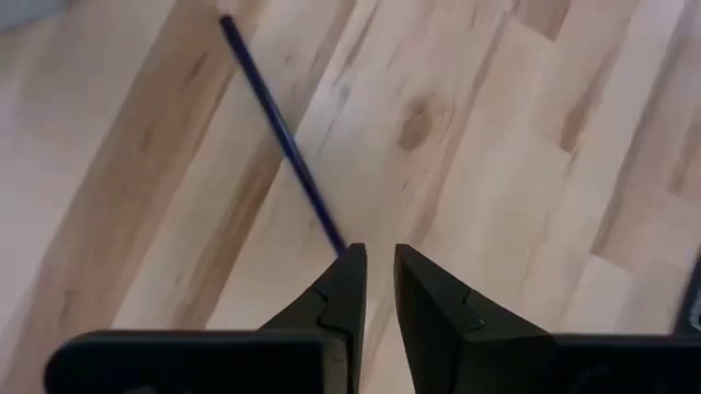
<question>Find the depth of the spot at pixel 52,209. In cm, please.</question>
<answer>17.8</answer>
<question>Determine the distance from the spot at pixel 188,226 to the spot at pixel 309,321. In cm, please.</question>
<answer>15.5</answer>
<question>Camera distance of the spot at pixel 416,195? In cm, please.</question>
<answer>22.2</answer>
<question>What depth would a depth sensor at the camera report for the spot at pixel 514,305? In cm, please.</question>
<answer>23.8</answer>
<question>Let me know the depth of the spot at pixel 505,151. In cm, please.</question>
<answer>23.6</answer>
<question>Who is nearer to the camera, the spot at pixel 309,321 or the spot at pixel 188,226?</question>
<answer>spot at pixel 309,321</answer>
